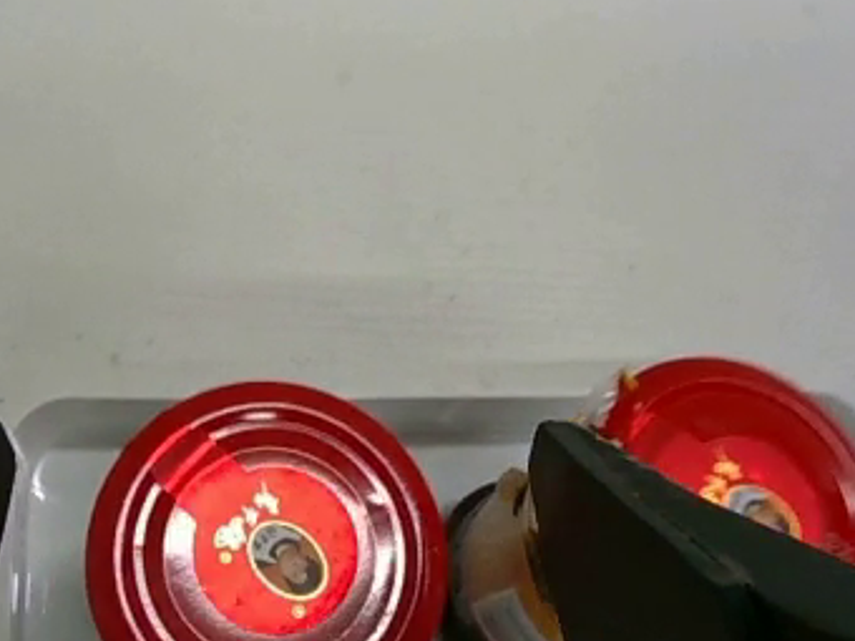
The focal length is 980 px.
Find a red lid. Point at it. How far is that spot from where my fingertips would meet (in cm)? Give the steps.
Where the fingertips would meet: at (267, 445), depth ≈ 14.9 cm
Red lid: at (262, 536), depth ≈ 17.7 cm
Ahead = object depth − fingertip depth = 17.7 − 14.9 = 2.8 cm
Right of the fingertips ≈ -0.2 cm
Down from the fingertips ≈ 2.0 cm
Straight-line distance = √(ahead² + right² + down²) = √(2.8² + (-0.2)² + 2.0²) = 3.4 cm
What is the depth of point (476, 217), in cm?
36.7
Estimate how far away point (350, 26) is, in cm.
39.2
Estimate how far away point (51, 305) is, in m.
0.331
